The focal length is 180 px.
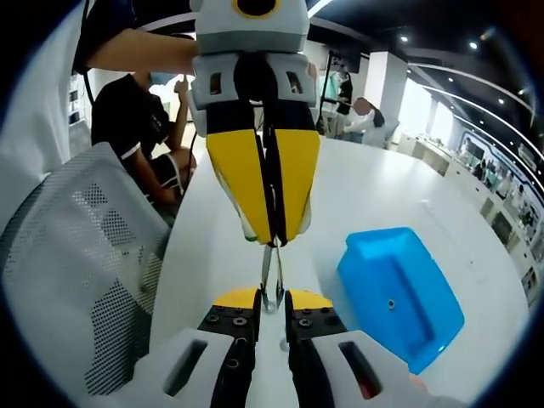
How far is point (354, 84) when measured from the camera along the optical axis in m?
3.156

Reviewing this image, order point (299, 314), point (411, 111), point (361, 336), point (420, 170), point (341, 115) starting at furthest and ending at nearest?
1. point (411, 111)
2. point (341, 115)
3. point (420, 170)
4. point (299, 314)
5. point (361, 336)

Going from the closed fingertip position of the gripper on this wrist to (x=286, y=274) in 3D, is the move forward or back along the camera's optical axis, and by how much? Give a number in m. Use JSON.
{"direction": "forward", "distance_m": 0.070}

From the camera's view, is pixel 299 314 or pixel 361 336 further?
pixel 299 314

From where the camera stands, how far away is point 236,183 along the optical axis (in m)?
0.066

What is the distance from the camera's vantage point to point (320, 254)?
22.3 cm

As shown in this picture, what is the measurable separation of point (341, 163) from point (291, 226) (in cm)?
48.0

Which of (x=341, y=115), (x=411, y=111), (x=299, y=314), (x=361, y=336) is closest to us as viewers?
(x=361, y=336)

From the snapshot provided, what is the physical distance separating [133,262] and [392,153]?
3.351ft

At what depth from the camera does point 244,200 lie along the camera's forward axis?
6.6 centimetres

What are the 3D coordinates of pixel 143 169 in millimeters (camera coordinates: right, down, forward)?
(-480, -142, 524)

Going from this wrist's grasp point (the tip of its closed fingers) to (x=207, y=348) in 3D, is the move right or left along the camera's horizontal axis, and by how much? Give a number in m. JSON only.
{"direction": "left", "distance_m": 0.026}

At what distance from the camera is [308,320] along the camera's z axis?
7.1 cm

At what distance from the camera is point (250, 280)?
0.603ft

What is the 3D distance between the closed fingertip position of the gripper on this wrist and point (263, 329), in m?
0.057

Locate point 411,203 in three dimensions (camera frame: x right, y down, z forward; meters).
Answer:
(0.352, -0.012, 0.361)

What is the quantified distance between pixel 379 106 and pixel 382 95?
27.7 centimetres

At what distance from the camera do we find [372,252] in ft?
0.671

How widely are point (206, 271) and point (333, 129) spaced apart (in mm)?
2352

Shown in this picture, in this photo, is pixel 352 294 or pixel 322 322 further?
pixel 352 294

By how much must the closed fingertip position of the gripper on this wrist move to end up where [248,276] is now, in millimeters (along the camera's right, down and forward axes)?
(-32, 14, 63)

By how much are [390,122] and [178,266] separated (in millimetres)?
2594

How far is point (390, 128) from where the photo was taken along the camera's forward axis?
1806mm

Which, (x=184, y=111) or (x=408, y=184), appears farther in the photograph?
(x=184, y=111)

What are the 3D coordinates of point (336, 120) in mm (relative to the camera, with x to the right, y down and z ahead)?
(797, -1127, 2015)

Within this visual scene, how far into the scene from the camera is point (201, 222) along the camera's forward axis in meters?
0.246

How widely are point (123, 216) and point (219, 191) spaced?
17.7cm
